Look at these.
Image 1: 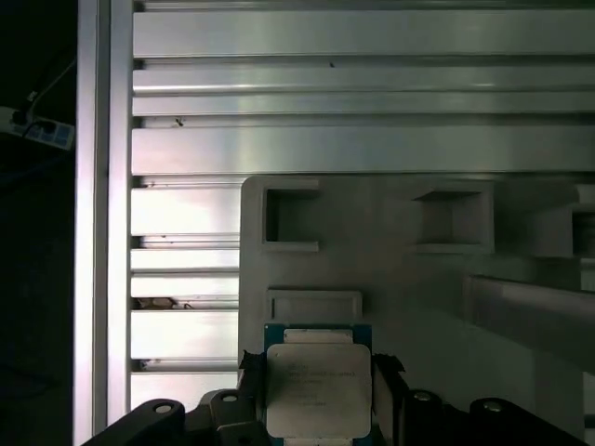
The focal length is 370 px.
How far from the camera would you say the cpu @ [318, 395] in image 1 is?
0.148 meters.
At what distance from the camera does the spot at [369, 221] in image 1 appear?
0.234 meters.
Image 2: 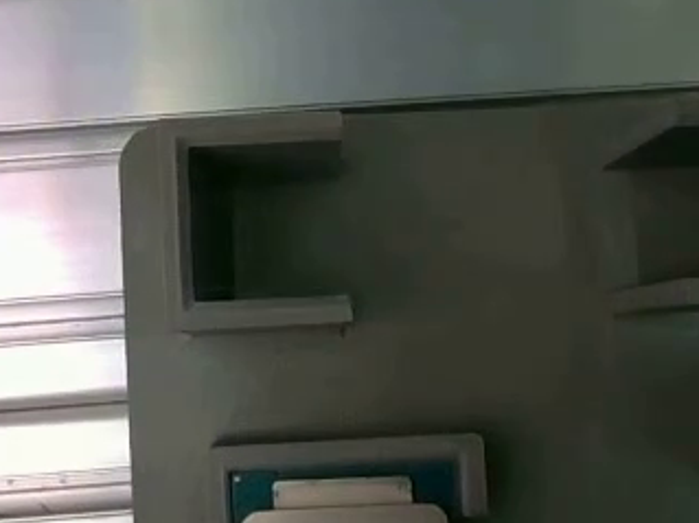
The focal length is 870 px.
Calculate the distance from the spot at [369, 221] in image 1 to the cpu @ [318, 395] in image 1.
0.118 meters.
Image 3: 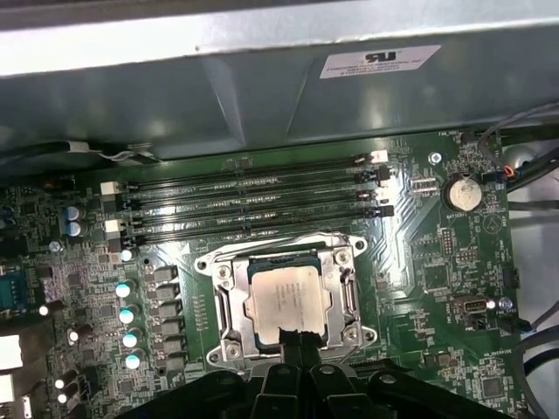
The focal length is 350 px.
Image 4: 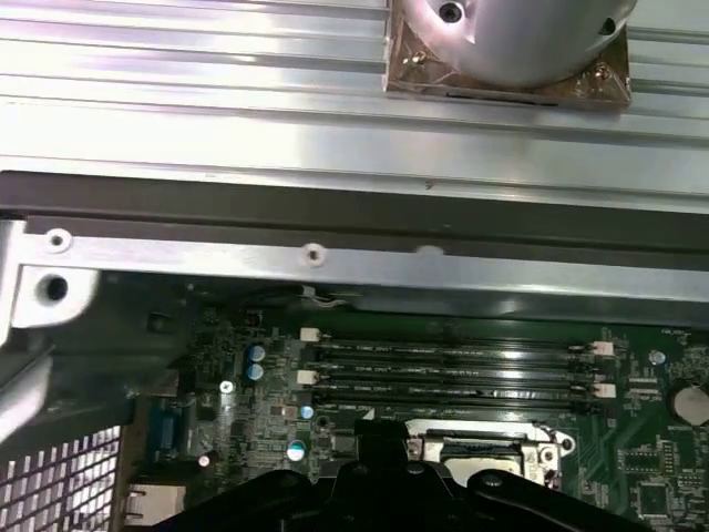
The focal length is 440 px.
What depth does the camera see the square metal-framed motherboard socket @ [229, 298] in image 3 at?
0.203 meters.
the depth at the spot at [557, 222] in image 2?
0.197 meters.
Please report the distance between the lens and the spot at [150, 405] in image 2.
0.187 meters.
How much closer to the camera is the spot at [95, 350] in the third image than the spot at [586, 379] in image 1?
0.032 meters.
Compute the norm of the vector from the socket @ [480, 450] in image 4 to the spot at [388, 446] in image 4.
0.112 meters.
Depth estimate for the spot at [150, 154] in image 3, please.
0.199 meters.
